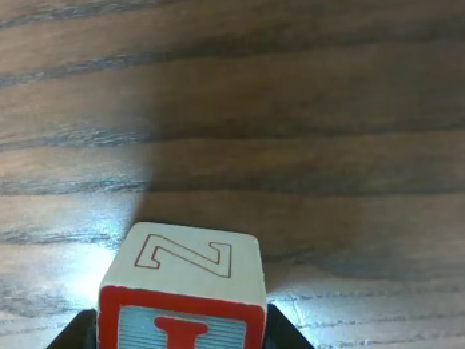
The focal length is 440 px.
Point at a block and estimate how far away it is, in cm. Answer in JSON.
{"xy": [181, 325], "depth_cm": 7.5}
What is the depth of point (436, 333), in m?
0.101
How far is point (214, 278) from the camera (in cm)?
8.1
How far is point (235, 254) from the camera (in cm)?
9.1
